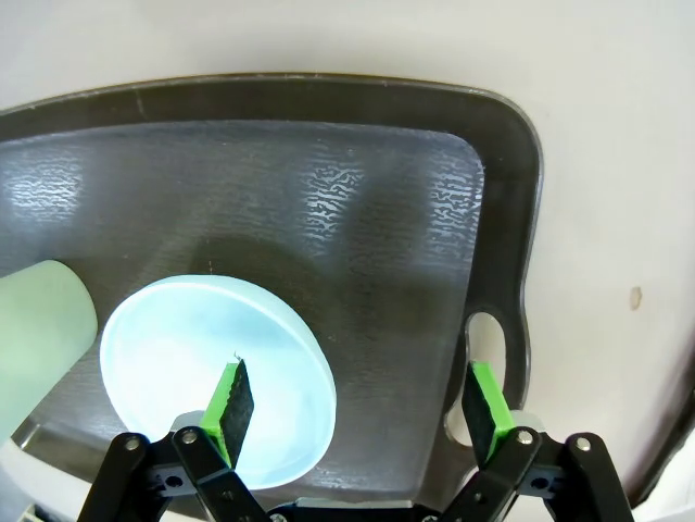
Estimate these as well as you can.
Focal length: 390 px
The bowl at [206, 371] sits 15.7 centimetres from the camera.
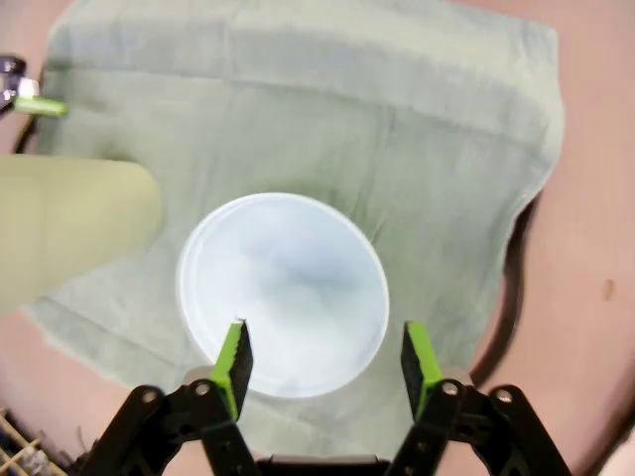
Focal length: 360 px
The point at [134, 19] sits 20.3 centimetres from the camera.
